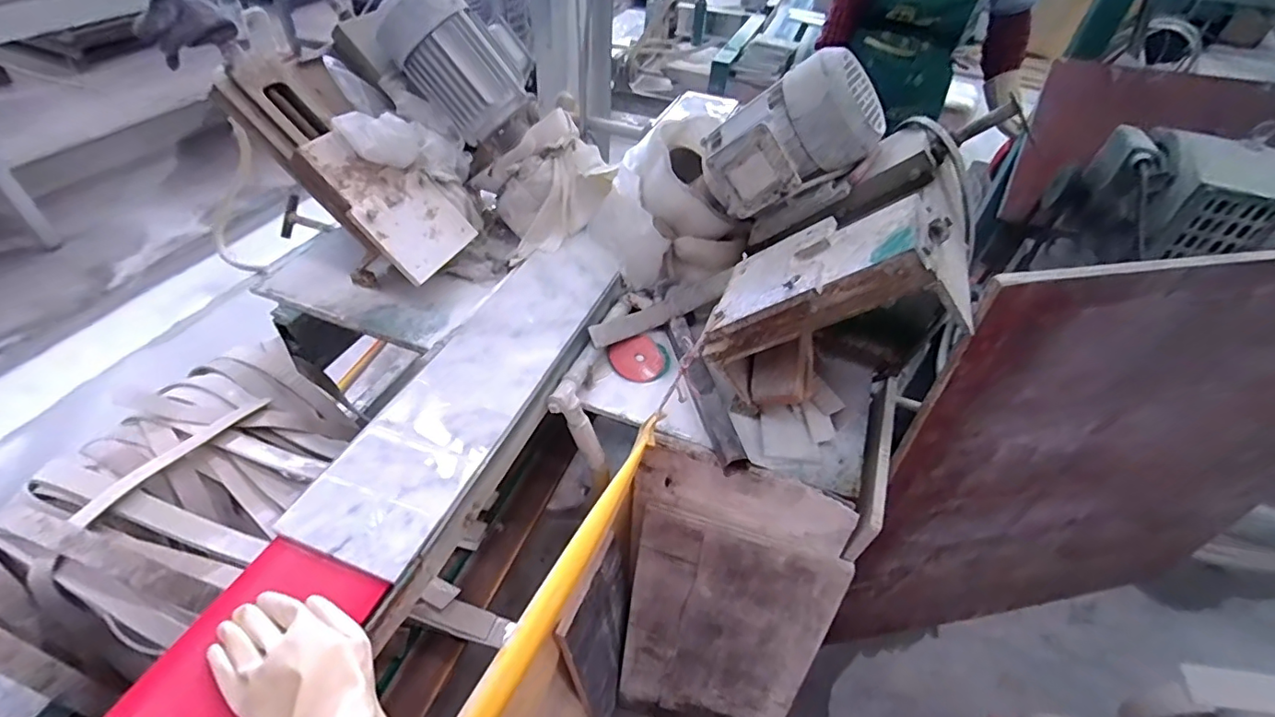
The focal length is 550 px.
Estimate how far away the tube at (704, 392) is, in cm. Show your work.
Edges: (675, 318), (735, 466)
Real size ≈ 23.9 cm
Size in the image = √((735 - 675)² + (466 - 318)²) = 160 px
Depth = focal length · real size / size in the image = 550 · 23.9 / 160 = 82.2 cm
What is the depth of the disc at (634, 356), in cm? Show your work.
Edges: (608, 358), (667, 358)
Real size ≈ 9.4 cm
Size in the image = 667 - 608 = 59 px
Depth = focal length · real size / size in the image = 550 · 9.4 / 59 = 87.6 cm
